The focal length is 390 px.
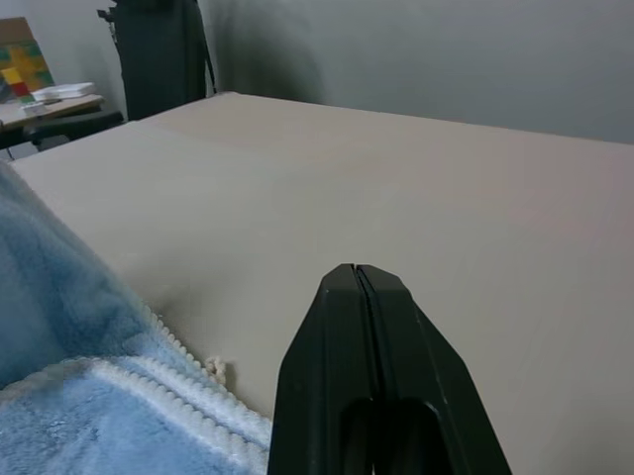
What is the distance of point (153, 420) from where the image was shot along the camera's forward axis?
0.15m

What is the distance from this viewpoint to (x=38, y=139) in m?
0.93

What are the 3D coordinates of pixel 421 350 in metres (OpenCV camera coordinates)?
(0.018, 0.019, 0.064)

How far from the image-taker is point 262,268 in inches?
10.23

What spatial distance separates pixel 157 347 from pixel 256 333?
0.164 ft

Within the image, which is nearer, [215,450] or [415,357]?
[415,357]

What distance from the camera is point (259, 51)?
34.74 inches

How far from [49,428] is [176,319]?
84 mm

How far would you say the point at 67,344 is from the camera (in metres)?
0.18

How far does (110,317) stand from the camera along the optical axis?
7.44 inches

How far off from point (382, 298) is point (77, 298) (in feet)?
0.53

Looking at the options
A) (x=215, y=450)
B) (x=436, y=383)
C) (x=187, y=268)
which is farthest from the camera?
(x=187, y=268)

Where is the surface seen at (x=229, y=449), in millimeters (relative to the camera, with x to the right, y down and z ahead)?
(-28, 73, 133)

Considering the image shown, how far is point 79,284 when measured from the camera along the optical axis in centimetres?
18.2

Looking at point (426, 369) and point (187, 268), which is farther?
point (187, 268)

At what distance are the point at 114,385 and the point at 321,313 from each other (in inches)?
5.29

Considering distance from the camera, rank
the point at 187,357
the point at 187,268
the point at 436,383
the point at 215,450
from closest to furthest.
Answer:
the point at 436,383 → the point at 215,450 → the point at 187,357 → the point at 187,268

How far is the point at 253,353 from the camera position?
197 millimetres

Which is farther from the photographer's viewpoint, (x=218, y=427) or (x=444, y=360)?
(x=218, y=427)

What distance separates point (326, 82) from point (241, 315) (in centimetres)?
74.6

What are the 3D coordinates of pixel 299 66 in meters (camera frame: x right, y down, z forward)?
(-0.027, -0.379, 0.864)

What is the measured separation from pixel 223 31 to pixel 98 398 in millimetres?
927

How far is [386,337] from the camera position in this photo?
0.07 m
